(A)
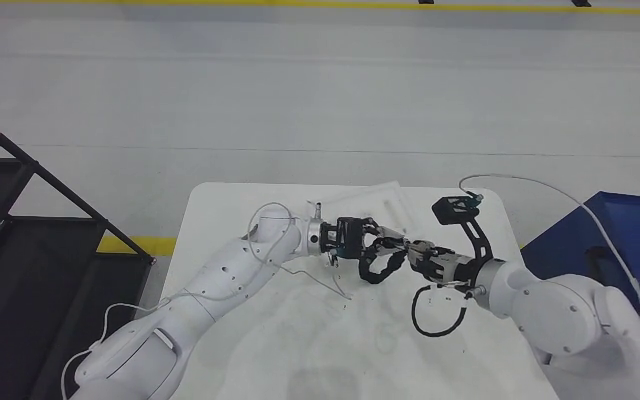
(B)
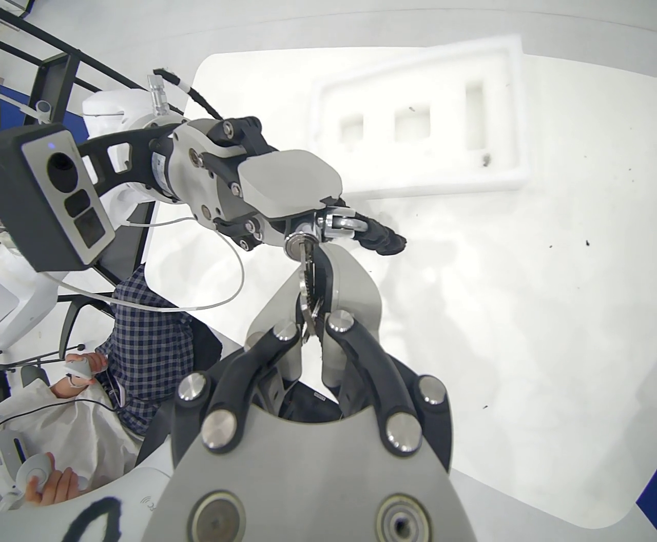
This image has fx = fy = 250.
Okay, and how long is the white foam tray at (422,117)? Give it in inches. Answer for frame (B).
Around 12.2 inches.
